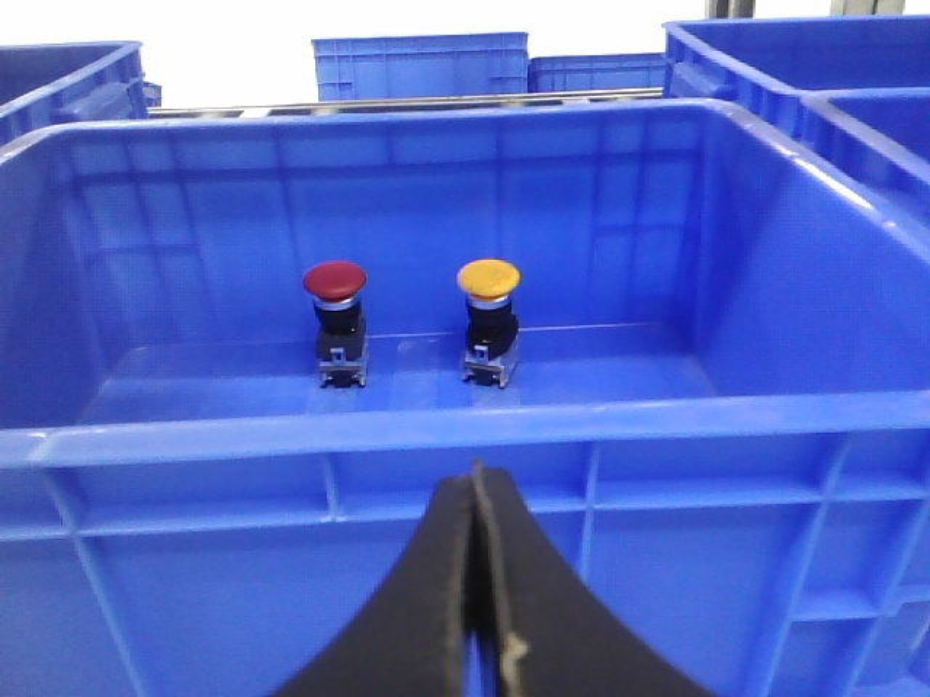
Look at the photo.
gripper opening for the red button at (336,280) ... 4 centimeters
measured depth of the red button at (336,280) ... 42 centimeters
